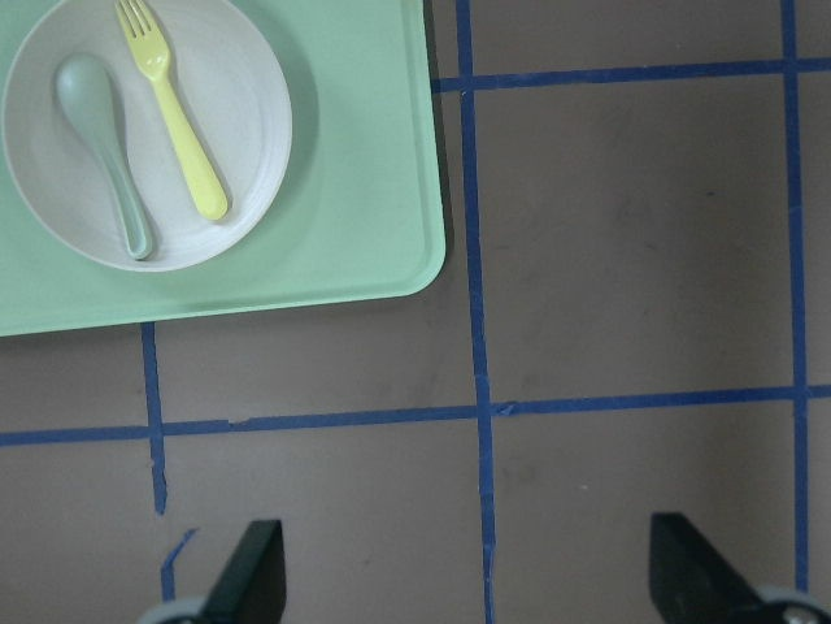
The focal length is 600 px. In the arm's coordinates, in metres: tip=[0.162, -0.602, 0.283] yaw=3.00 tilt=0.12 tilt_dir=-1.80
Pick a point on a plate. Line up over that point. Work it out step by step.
Plate: pixel (229, 83)
Spot straight below the gripper: (434, 395)
Error right in the picture ≈ -0.141 m
Error up in the picture ≈ 0.229 m
Picture right, in the arm's axes = (cos(yaw), sin(yaw)) = (cos(3.00), sin(3.00)) = (-0.990, 0.141)
Picture up, in the arm's axes = (-sin(yaw), cos(yaw)) = (-0.141, -0.990)
Move = error right × picture right + error up × picture up = -0.141 × (-0.990, 0.141) + 0.229 × (-0.141, -0.990) = (0.107, -0.247) m
Target = tip + move = (0.162, -0.602) + (0.107, -0.247) = (0.269, -0.849) m
Distance to move = √(0.107² + (-0.247)²) = 0.269 m
Already lined up (within 0.02 m)? 0.269 ≥ 0.02, so no
